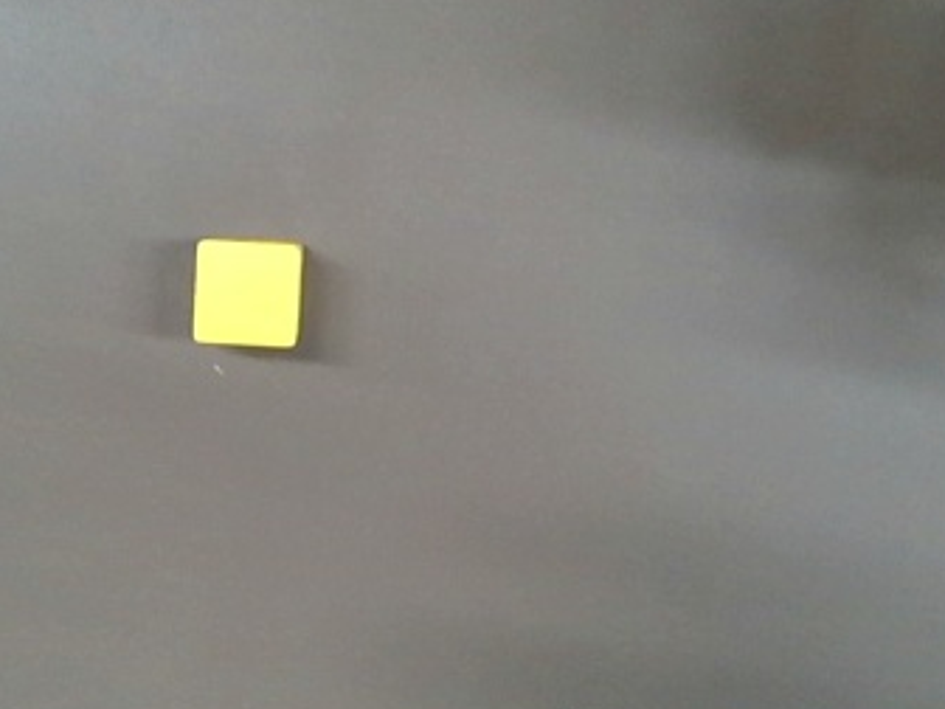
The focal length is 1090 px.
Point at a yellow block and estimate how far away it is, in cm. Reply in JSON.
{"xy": [248, 282], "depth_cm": 52.0}
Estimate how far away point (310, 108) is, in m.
0.556
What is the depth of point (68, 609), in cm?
58.8
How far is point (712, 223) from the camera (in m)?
0.560
